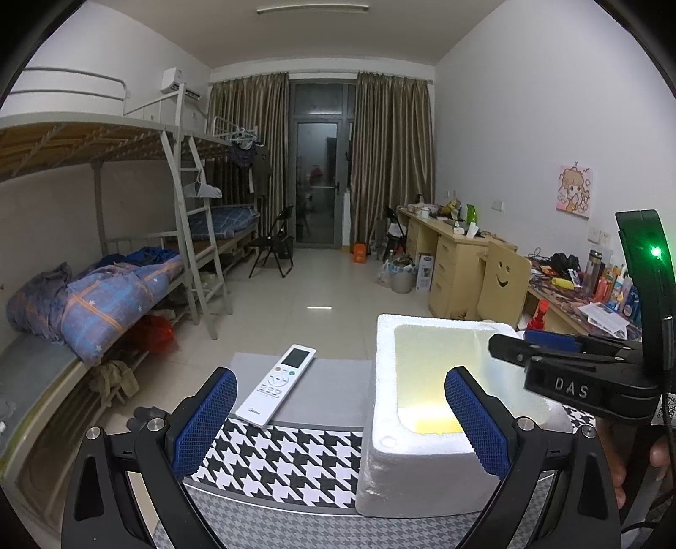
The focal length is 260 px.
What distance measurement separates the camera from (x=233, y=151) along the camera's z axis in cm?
227.2

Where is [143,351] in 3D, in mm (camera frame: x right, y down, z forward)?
(-1277, 372, 1312)

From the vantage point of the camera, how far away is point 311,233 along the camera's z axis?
390.7 centimetres

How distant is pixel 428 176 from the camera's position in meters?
3.31

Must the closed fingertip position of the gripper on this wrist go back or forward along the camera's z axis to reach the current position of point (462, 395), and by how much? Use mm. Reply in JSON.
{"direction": "back", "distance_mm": 39}

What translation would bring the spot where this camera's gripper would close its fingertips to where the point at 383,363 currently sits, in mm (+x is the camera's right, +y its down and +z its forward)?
(38, 26, 88)

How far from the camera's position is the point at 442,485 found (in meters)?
0.15

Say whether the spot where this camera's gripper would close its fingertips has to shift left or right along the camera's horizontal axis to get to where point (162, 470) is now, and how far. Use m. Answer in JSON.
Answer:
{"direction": "left", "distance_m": 0.047}

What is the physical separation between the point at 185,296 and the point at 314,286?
1282mm

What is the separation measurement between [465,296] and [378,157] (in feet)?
8.04

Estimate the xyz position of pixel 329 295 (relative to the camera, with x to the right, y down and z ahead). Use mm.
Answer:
(-97, 14, 2479)

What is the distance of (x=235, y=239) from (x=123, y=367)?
1.96m

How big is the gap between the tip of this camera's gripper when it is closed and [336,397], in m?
0.28

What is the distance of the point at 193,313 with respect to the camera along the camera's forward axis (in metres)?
1.83

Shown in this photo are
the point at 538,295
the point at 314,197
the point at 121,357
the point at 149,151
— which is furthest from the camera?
the point at 314,197

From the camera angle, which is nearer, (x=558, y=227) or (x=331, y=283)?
(x=558, y=227)

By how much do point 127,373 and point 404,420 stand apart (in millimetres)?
1525

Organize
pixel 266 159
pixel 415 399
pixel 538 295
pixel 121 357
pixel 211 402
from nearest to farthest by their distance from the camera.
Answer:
pixel 211 402
pixel 415 399
pixel 538 295
pixel 121 357
pixel 266 159

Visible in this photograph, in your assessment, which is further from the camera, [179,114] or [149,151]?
[149,151]

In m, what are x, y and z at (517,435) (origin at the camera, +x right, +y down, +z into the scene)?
(0.057, 0.046, 0.060)

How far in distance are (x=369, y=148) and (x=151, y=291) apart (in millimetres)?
3196

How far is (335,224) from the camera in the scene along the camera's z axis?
380.3cm

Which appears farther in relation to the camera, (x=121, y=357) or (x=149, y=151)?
(x=149, y=151)

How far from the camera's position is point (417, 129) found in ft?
10.05

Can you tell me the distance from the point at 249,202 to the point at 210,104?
5.903 ft

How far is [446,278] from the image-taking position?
6.107 feet

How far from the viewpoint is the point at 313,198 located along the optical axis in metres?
3.68
